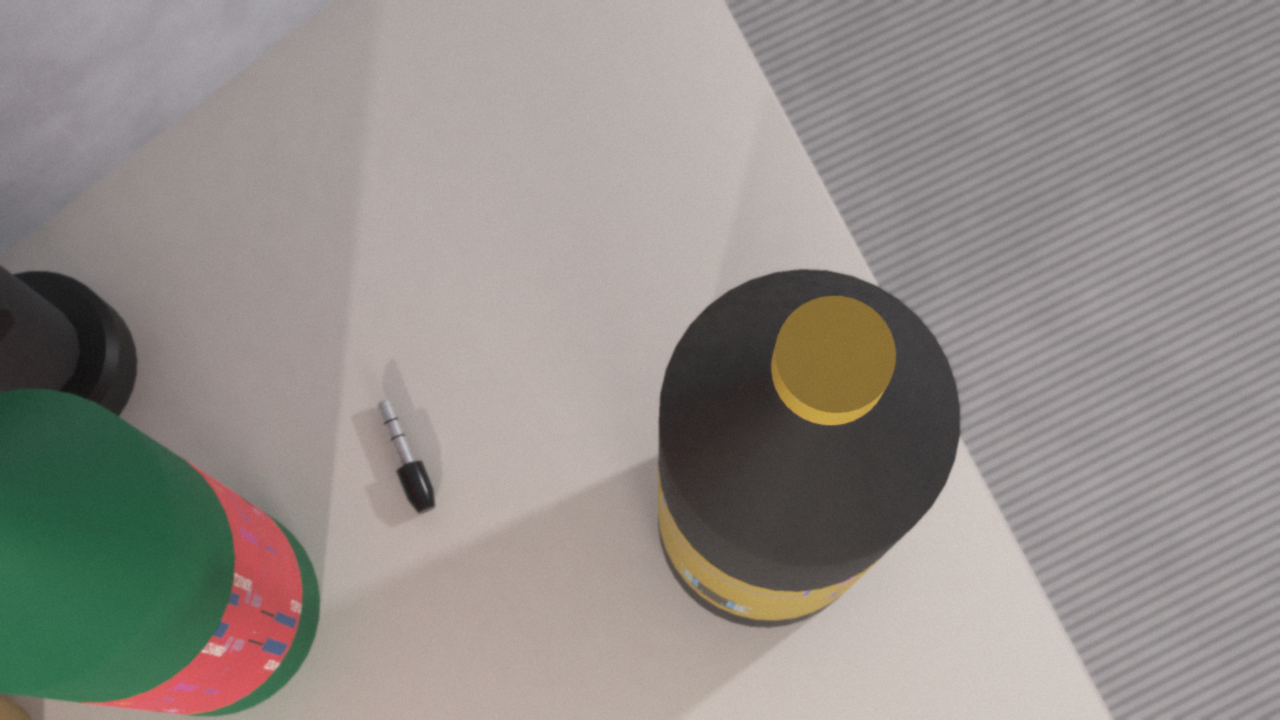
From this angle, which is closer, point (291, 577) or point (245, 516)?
point (245, 516)

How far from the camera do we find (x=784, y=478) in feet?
1.604

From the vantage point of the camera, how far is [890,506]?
1.657 ft

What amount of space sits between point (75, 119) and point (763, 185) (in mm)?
288

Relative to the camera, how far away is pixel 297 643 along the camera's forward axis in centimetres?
71.6

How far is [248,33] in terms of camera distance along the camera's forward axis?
2.549 feet

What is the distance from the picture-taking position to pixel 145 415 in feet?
2.512

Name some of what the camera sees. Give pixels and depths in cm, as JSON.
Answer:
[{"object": "plug", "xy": [409, 467], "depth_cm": 74.8}]

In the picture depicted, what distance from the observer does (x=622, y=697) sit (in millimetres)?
738

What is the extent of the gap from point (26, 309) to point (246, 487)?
128 millimetres

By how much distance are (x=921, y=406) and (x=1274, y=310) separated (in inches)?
47.33

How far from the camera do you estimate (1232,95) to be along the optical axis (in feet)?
5.385

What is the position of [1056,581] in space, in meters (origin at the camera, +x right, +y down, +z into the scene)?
(0.356, 0.189, 1.546)

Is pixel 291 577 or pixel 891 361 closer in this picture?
pixel 891 361

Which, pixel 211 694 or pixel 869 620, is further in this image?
pixel 869 620

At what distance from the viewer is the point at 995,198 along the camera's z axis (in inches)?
63.85

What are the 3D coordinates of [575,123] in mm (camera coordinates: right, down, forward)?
(-28, -104, 793)

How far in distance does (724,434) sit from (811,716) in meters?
0.274
